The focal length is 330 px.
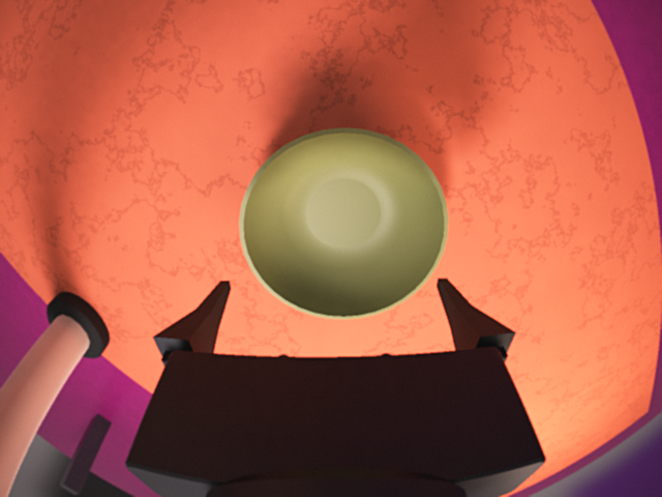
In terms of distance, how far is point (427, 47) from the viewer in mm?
186

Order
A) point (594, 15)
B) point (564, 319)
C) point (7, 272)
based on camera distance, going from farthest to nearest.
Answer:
1. point (7, 272)
2. point (564, 319)
3. point (594, 15)

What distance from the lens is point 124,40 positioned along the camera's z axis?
17.7 centimetres

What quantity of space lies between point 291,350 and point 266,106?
8.86 inches

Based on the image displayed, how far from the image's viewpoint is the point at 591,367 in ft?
1.134

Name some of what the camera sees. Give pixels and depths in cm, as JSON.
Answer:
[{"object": "bowl", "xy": [343, 224], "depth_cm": 24.4}]

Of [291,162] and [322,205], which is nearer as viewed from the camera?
[291,162]

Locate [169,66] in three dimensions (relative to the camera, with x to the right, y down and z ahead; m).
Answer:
(-0.117, -0.131, 0.191)

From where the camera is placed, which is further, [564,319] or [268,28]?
[564,319]

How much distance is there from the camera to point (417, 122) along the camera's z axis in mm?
212

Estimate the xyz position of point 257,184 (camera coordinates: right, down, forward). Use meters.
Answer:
(-0.046, -0.039, 0.195)

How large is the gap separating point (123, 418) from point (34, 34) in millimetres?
2379

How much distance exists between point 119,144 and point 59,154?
0.249 ft

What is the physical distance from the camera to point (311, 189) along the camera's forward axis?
0.232 metres

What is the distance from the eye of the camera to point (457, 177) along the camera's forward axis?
0.230 meters

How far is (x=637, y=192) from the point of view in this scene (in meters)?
0.225

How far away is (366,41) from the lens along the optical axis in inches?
7.33

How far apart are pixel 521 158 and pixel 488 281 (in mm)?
113
